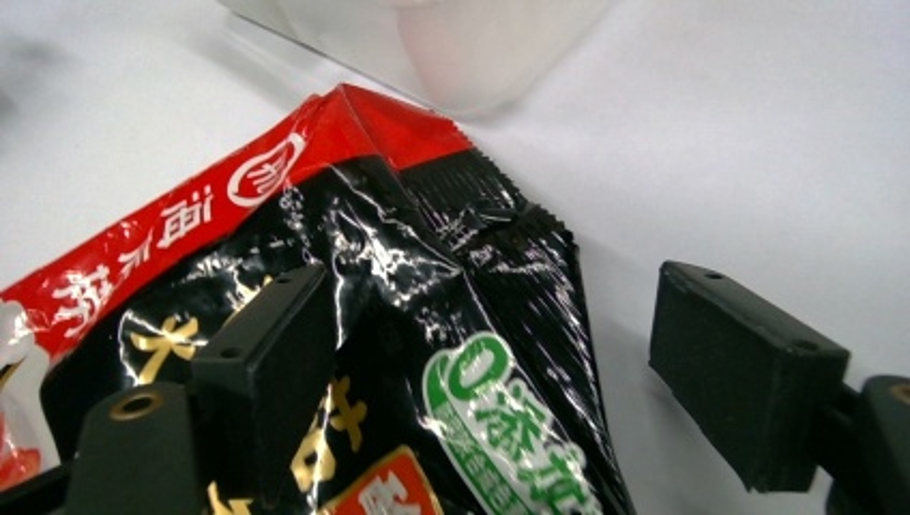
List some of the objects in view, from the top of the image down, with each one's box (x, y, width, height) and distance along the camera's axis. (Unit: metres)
white plastic container: [219, 0, 388, 114], 0.136 m
black snack packet: [43, 146, 590, 369], 0.089 m

